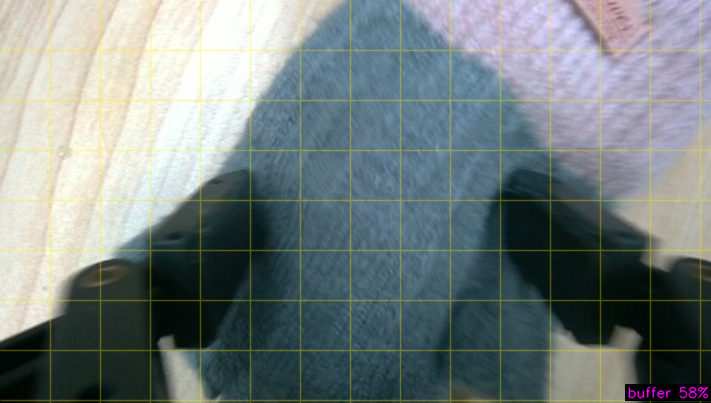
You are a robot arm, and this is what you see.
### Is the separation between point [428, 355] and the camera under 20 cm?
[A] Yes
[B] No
[A]

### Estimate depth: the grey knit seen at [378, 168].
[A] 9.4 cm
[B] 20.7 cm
[A]

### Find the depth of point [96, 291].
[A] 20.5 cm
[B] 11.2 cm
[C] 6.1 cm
[C]

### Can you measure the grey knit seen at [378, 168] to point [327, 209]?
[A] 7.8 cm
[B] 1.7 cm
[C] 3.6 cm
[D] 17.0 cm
[B]

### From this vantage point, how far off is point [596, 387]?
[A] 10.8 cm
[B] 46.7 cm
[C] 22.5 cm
[A]

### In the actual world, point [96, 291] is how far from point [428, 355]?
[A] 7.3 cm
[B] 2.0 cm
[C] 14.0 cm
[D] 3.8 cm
[A]

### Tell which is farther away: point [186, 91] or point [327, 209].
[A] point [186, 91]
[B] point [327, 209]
[A]

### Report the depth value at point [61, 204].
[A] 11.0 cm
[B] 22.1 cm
[A]

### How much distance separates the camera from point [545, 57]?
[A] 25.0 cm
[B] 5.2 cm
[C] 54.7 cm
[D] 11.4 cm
[D]

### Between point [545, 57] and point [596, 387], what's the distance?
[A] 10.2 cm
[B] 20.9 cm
[A]

